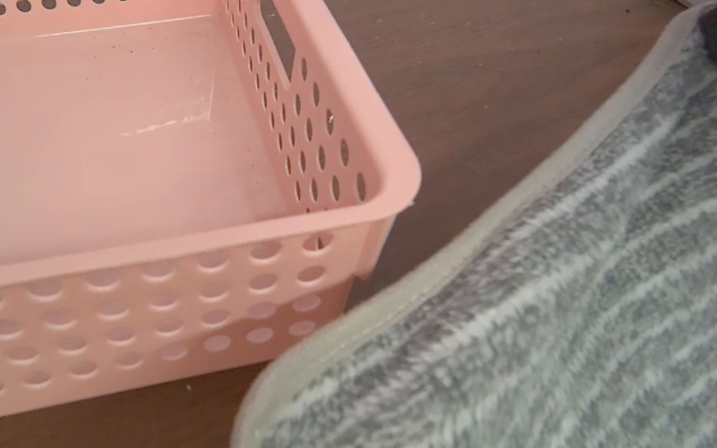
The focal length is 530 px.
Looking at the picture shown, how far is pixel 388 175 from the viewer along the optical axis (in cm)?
16.0

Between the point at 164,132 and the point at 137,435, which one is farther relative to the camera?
the point at 164,132

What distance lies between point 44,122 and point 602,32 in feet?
1.273

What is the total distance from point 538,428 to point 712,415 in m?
0.057

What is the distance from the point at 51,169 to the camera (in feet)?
0.796

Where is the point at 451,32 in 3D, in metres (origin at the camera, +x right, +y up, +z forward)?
(0.062, 0.128, 0.397)

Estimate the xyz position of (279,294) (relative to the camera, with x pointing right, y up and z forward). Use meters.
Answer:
(-0.027, -0.021, 0.173)

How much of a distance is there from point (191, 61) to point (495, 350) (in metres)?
0.246

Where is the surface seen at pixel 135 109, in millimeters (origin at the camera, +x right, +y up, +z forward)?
(-125, 60, 276)

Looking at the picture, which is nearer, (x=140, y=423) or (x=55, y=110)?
(x=140, y=423)

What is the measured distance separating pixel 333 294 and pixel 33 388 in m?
0.108

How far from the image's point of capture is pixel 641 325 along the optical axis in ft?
0.591

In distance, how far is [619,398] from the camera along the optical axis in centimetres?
17.4

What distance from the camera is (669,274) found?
0.605 feet

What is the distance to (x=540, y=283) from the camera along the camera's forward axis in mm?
154

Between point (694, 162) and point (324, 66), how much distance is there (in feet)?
0.382

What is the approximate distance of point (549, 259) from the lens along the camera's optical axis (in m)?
0.156

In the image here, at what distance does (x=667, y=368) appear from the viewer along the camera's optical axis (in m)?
0.181

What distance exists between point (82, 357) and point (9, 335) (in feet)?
0.089

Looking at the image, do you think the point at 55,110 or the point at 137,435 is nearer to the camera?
the point at 137,435

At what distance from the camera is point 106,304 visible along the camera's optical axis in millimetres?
147
